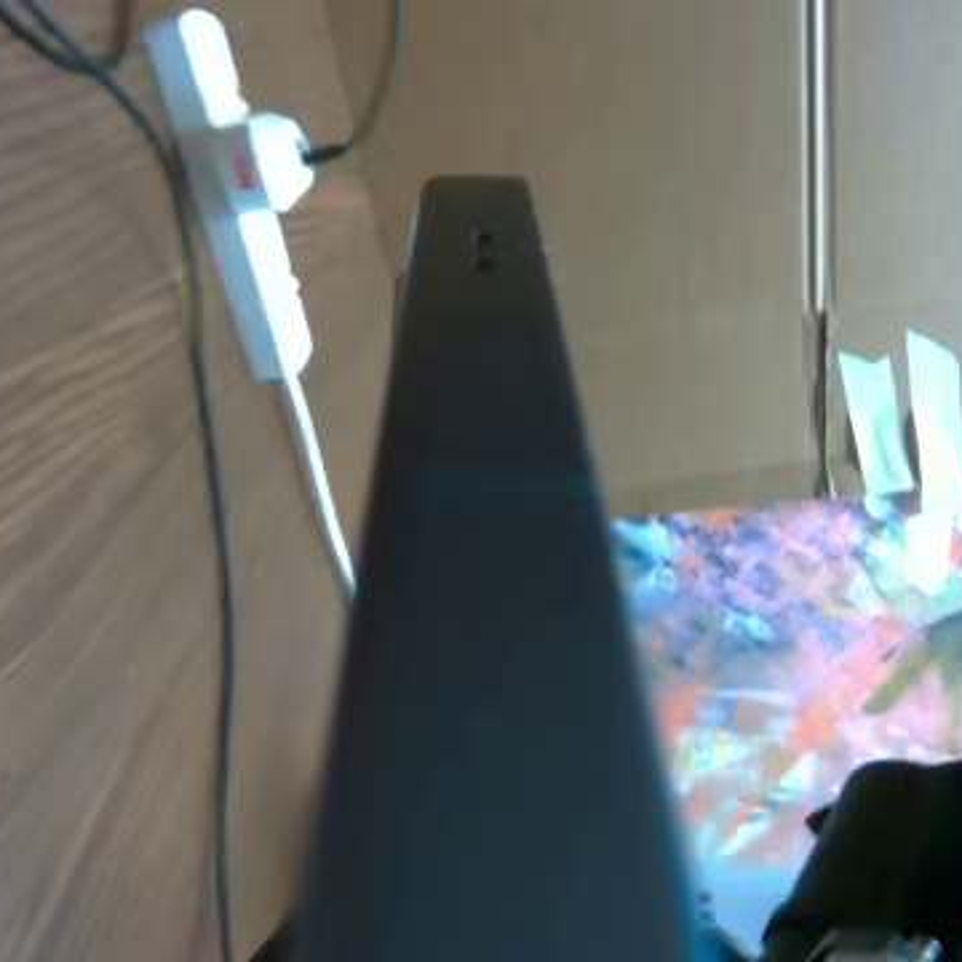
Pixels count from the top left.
[INFO] hand-cam up/down offset from the gripper's centerline to the white adapter seen at 247,169: 1.8 centimetres up
[INFO] lateral correction for the white adapter seen at 247,169: 12.8 centimetres left
